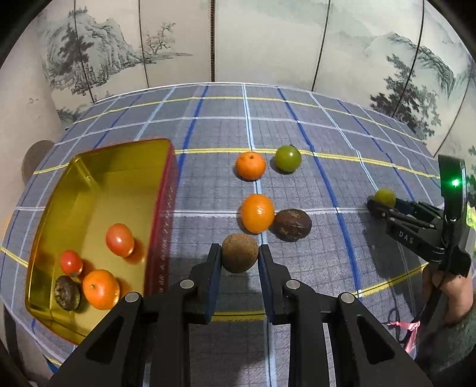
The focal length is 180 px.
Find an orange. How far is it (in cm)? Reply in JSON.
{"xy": [256, 207], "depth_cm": 17.1}
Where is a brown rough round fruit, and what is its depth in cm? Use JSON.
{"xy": [238, 247], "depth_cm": 10.8}
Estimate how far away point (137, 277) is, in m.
0.153
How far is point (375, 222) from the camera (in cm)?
20.2
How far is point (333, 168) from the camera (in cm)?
25.9
